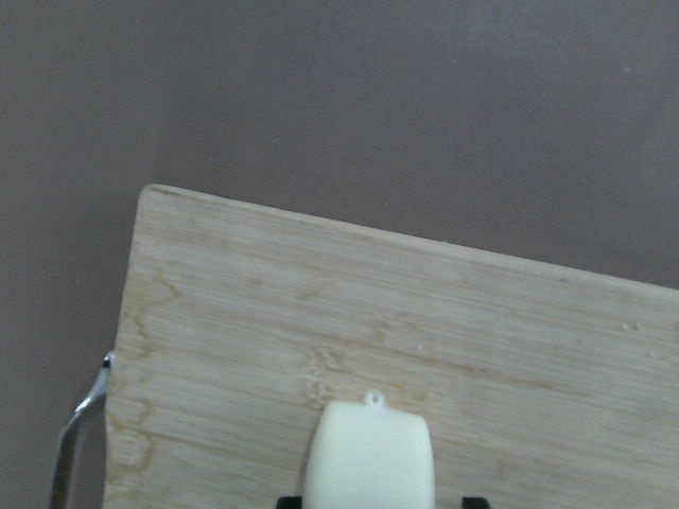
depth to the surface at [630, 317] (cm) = 16
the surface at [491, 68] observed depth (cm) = 17
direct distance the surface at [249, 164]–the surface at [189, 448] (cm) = 10
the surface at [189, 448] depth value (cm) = 17
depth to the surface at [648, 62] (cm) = 17
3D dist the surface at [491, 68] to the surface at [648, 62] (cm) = 5
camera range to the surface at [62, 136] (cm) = 18
